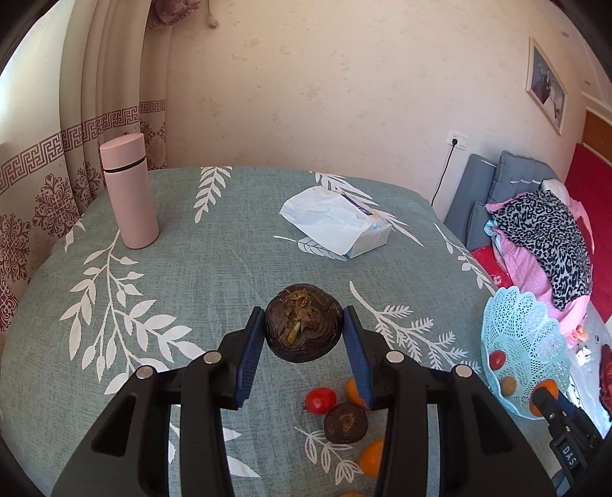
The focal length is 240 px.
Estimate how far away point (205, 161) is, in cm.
93.9
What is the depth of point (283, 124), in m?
0.914
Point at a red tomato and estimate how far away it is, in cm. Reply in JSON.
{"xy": [319, 401], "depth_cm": 17.1}
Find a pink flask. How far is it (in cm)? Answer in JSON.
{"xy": [124, 161], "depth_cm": 20.8}
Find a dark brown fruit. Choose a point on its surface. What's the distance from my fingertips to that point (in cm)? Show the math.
Where the fingertips would meet: pixel (302, 314), depth ≈ 13.1 cm
Dark brown fruit: pixel (305, 321), depth ≈ 10.6 cm
Forward = object depth - fingertip depth = 10.6 - 13.1 = -2.5 cm
Right of the fingertips ≈ 0.1 cm
Down from the fingertips ≈ -0.3 cm
Distance = sqrt(forward^2 + right^2 + down^2) = sqrt((-2.5)^2 + 0.1^2 + (-0.3)^2) = 2.5 cm
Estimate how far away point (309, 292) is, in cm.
11.9
